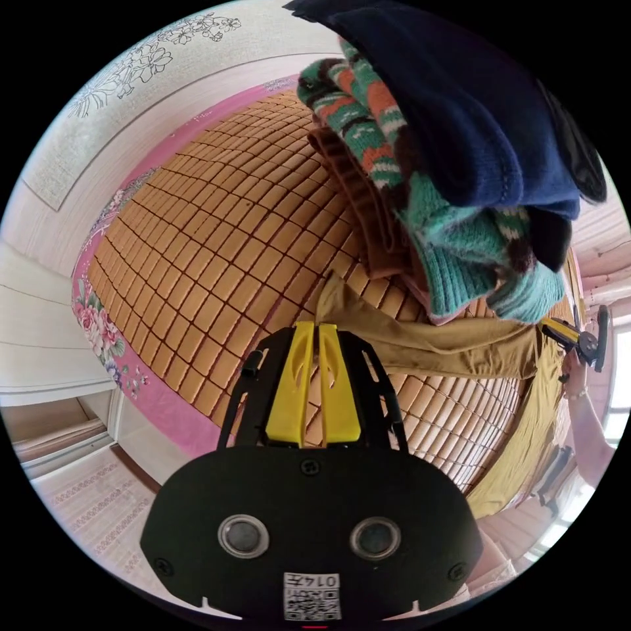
depth of pixel (245,315) ... 16.8 cm
estimated depth of pixel (192,421) ... 15.5 cm
shallower of pixel (471,243) and pixel (221,196) ... pixel (471,243)
pixel (260,196) camera range ... 18.0 cm
distance pixel (411,430) to pixel (471,243) ... 19.2 cm
depth at pixel (297,183) ... 18.7 cm
pixel (411,430) distance from lens ... 17.2 cm
